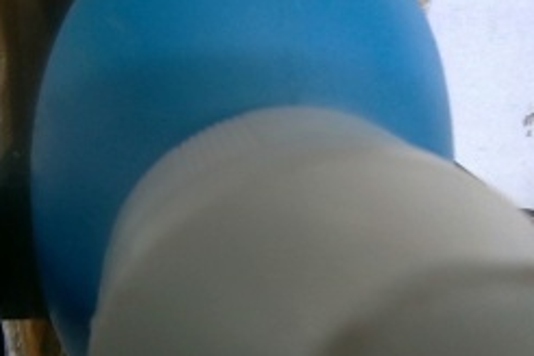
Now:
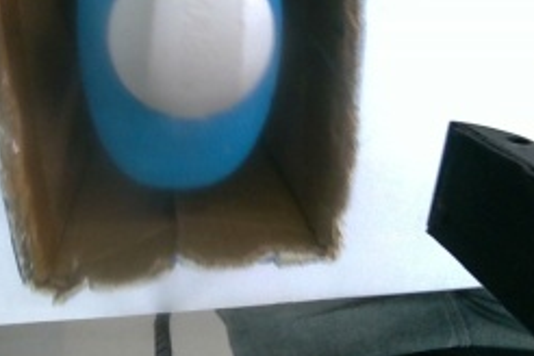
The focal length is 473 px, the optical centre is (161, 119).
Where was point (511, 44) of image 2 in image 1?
[497, 101]
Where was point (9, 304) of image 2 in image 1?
out of view
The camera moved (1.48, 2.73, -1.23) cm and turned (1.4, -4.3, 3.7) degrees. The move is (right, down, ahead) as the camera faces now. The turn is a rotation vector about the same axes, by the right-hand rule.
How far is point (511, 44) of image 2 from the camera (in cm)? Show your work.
Match in image 1: (497, 101)
Lens distortion: small
Without the rotation = (497, 101) rotated by (-1.4, 4.3, -3.7) degrees = (551, 88)
Parallax in y = 88 - 44 = 44 px
Pixels from centre = 88 - 119 = -31 px
Depth = (focal length * move down - pixels from centre * move ahead) / parallax = (473 * 2.73 - (-31) * (-1.23)) / 44 = (1291.29 - 38.13) / 44 = 1253.16 / 44 = 28.5 cm
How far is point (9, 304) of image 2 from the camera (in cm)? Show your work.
Match in image 1: out of view, so can't triangulate
Depth by eye: about 33.6 cm
